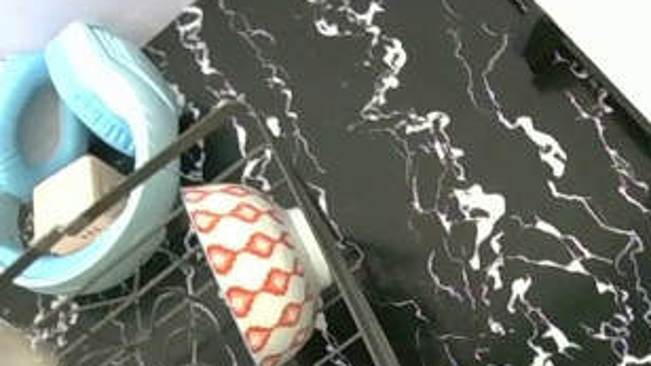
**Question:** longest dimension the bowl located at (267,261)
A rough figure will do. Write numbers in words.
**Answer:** nine centimetres

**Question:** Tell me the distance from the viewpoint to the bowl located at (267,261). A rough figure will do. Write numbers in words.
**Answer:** forty-three centimetres

